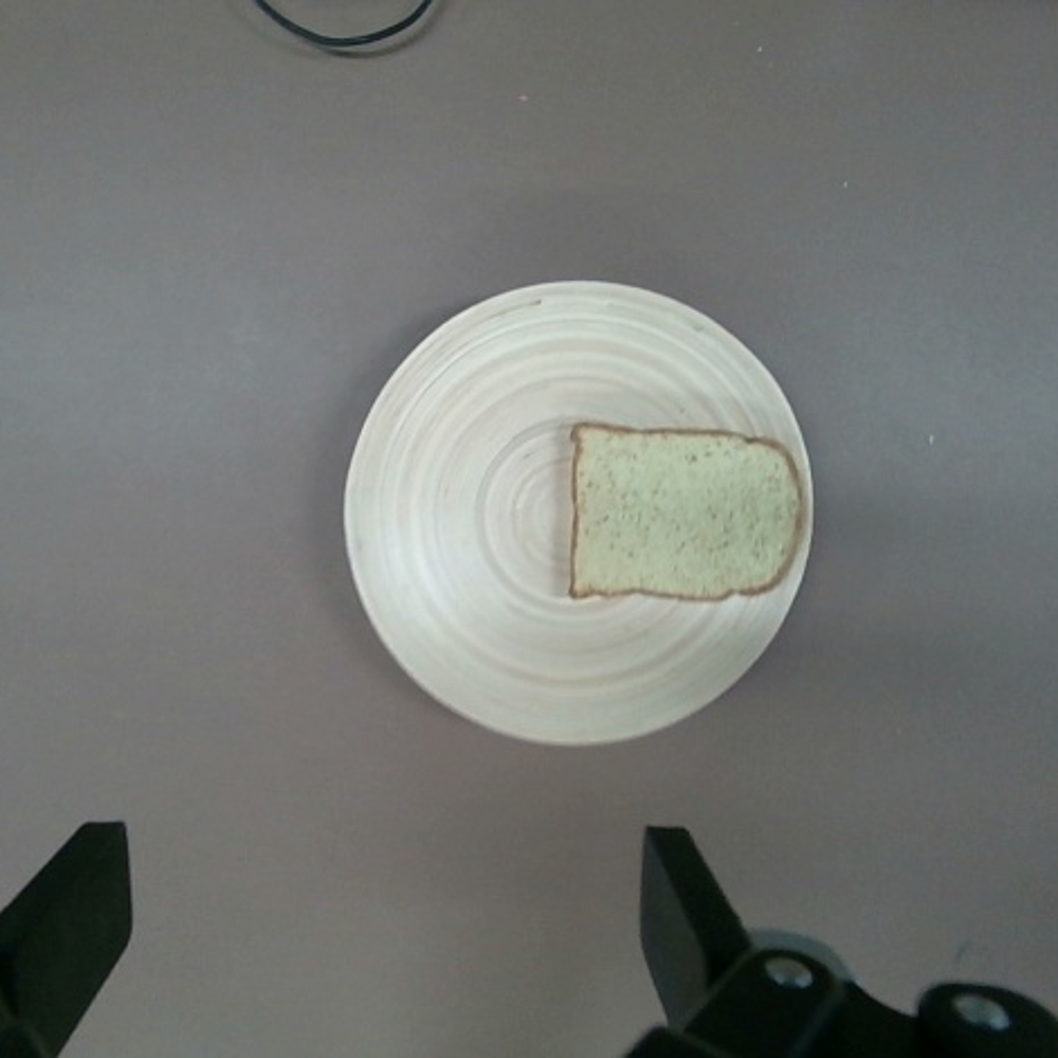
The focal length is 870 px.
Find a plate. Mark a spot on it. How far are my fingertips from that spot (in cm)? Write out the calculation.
Where the fingertips would meet: at (386, 878), depth: about 16.4 cm
Plate: at (461, 470), depth: about 58.5 cm
Forward = object depth - fingertip depth = 58.5 - 16.4 = 42.1 cm
Right of the fingertips: about 2.4 cm
Down from the fingertips: about -11.5 cm
Distance = sqrt(forward^2 + right^2 + down^2) = sqrt(42.1^2 + 2.4^2 + (-11.5)^2) = 43.7 cm
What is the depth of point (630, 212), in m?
0.577
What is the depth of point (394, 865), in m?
0.641
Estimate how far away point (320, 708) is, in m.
0.628
